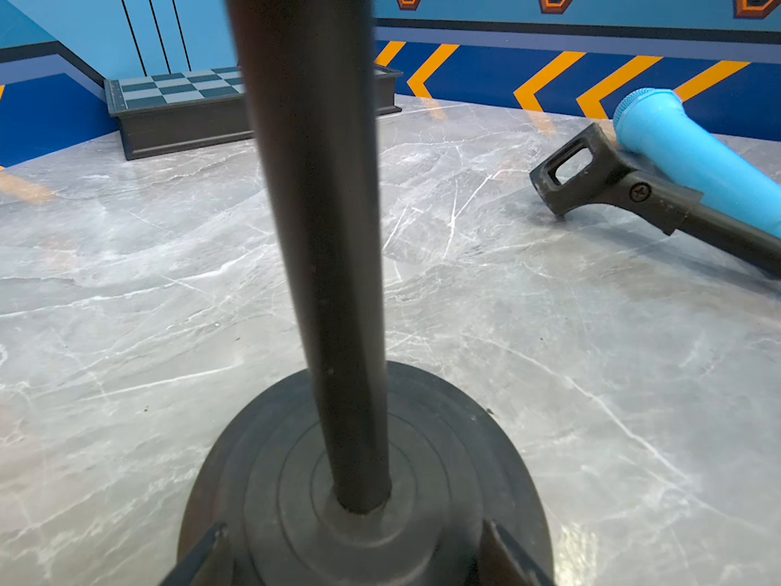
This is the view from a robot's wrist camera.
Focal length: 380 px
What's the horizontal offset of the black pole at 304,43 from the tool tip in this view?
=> left: 0.6 cm
